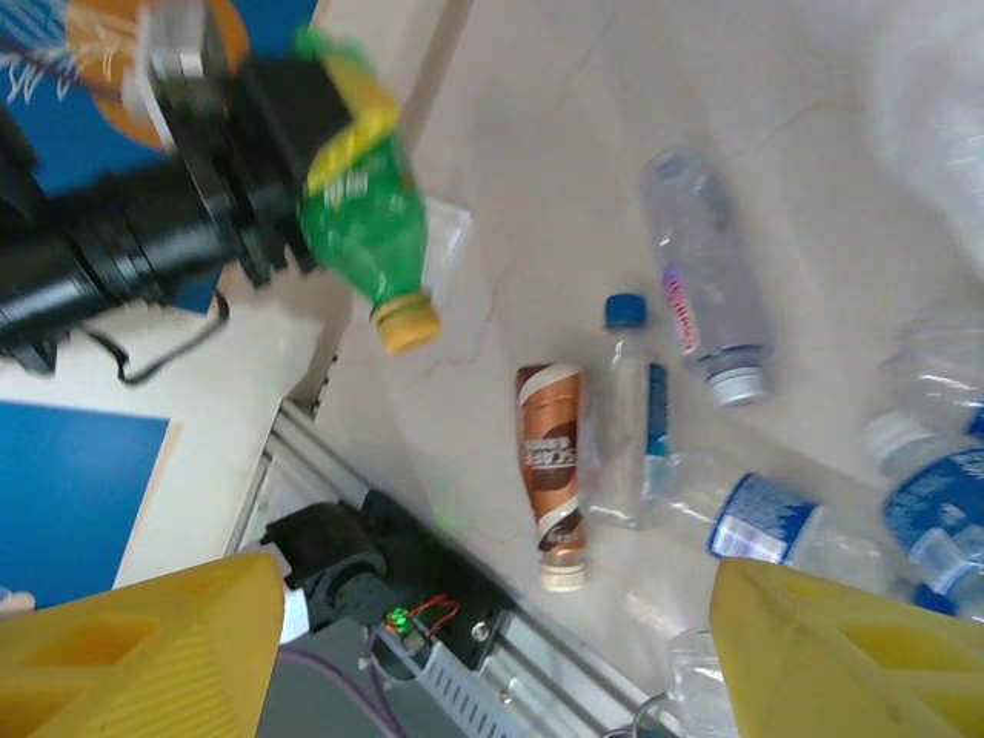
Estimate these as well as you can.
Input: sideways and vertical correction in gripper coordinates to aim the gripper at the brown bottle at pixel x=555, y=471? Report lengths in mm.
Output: Right 42 millimetres, then down 181 millimetres
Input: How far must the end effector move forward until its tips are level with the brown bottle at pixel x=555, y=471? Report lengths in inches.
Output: 10.9 inches
